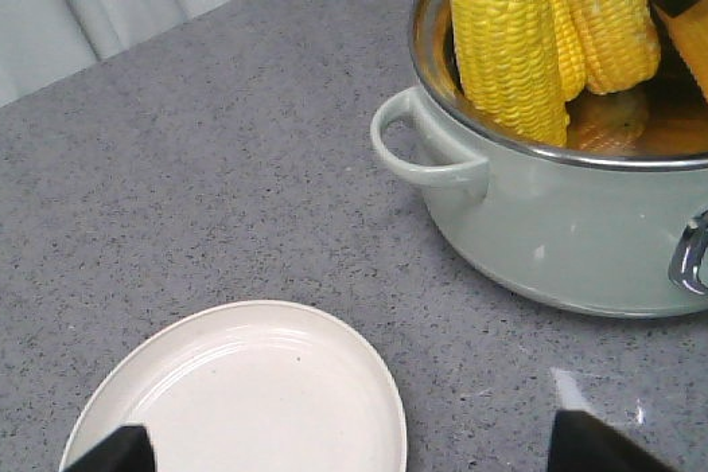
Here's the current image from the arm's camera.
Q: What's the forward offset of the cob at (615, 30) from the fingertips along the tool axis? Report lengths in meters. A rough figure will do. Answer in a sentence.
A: Along the gripper's pointing direction, the cob at (615, 30) lies ahead of the fingertips by 0.30 meters.
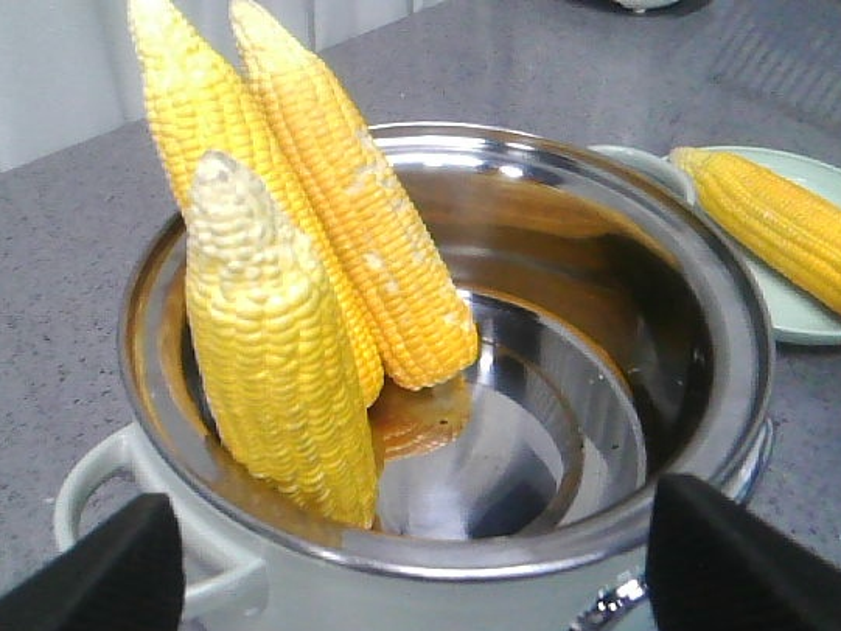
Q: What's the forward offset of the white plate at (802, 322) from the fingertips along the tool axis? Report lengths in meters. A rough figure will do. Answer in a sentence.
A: Along the gripper's pointing direction, the white plate at (802, 322) lies ahead of the fingertips by 0.34 meters.
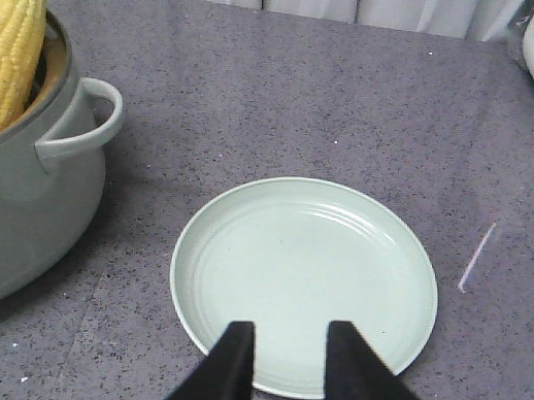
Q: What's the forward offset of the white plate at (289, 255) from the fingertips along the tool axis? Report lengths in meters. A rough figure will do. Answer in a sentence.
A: Along the gripper's pointing direction, the white plate at (289, 255) lies ahead of the fingertips by 0.28 meters.
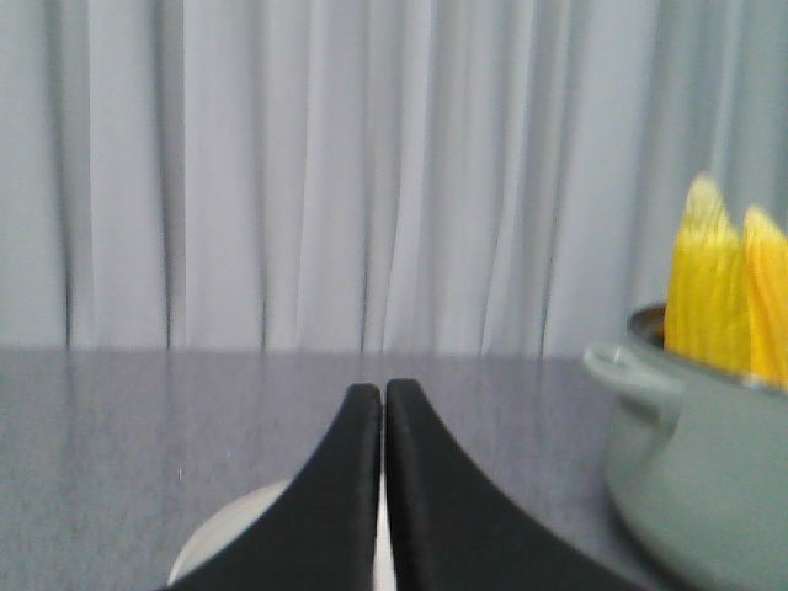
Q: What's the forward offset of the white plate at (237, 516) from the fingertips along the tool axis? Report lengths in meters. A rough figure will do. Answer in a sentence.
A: Along the gripper's pointing direction, the white plate at (237, 516) lies ahead of the fingertips by 0.19 meters.
